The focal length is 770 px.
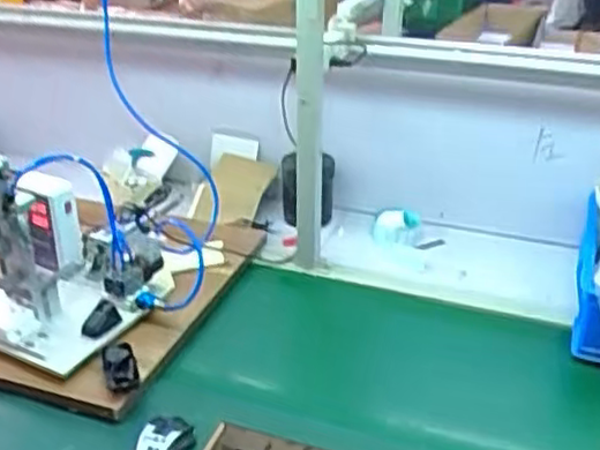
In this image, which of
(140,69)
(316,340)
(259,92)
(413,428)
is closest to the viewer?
(413,428)

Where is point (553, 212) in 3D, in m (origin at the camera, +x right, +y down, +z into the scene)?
(0.538, -0.025, 1.659)

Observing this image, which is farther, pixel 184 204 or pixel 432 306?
pixel 184 204

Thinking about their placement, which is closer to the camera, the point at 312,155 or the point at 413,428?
the point at 413,428

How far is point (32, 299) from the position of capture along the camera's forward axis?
1274 millimetres

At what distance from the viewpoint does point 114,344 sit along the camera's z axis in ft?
4.095

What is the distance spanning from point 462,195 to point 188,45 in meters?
0.721

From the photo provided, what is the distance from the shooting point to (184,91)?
1.814 metres

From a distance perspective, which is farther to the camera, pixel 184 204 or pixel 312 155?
pixel 184 204

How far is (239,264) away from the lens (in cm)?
155.1

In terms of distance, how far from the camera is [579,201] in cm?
158.2

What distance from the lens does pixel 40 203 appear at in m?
1.373

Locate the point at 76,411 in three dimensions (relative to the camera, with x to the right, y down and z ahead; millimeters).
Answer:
(-351, 293, 1188)

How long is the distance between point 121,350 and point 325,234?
0.598 metres

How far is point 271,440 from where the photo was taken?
45.48 inches

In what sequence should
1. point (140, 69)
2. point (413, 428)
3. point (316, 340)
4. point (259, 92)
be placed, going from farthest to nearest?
1. point (140, 69)
2. point (259, 92)
3. point (316, 340)
4. point (413, 428)

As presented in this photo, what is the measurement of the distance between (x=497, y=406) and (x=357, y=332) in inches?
11.18

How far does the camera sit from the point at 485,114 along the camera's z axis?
1.568 m

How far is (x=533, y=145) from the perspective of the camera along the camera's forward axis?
61.83 inches

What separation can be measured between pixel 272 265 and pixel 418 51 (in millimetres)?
506

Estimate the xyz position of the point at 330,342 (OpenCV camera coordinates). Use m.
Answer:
(0.057, 0.220, 1.441)

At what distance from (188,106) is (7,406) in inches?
34.07

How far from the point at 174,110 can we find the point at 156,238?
20.88 inches
